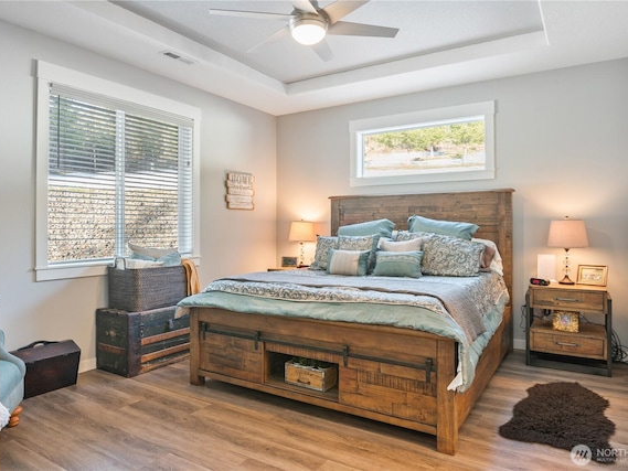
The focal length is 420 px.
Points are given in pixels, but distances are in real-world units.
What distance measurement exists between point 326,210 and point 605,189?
9.37 ft

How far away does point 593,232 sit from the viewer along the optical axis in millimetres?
3738

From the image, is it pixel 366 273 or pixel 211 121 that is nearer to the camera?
pixel 366 273

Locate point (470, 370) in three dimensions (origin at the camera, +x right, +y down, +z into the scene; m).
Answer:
(0.80, 0.69, 2.15)

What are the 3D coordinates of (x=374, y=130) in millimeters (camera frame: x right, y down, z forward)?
(705, -1215, 4902)

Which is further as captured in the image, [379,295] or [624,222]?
[624,222]

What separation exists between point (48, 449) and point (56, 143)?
2.23 metres

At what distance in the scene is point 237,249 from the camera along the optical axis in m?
5.00

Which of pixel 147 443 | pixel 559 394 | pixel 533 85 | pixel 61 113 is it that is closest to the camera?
pixel 147 443

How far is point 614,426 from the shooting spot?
2.41 m

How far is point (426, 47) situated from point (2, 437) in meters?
4.17

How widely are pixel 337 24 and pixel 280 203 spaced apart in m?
3.19

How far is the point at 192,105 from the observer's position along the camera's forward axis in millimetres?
4437

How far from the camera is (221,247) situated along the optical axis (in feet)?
15.7

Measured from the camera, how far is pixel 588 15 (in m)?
2.90

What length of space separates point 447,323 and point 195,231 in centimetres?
305

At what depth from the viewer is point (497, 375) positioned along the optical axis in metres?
3.29

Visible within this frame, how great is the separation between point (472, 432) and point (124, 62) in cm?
395

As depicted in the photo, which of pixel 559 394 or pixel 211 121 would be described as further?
pixel 211 121

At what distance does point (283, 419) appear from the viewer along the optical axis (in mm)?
2563

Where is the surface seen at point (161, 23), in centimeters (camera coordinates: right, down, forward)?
(-121, -169, 339)

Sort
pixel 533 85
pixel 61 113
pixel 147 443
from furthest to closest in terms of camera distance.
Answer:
pixel 533 85 → pixel 61 113 → pixel 147 443

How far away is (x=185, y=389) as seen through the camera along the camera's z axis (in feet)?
10.0
